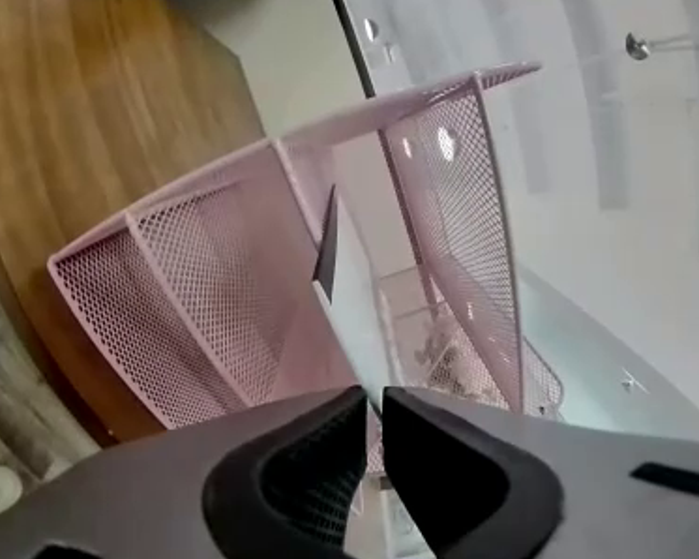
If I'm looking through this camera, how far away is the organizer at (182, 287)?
13.2 cm
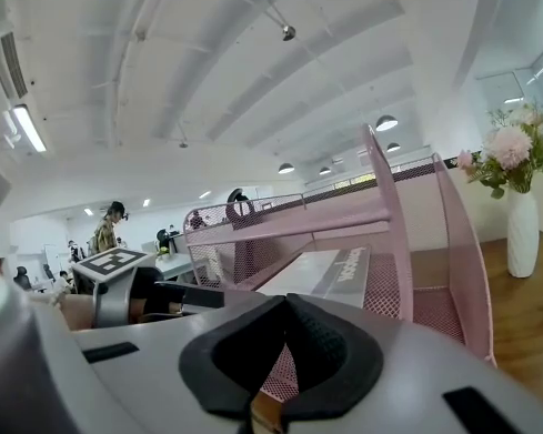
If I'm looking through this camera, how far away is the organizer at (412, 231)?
47.4 cm
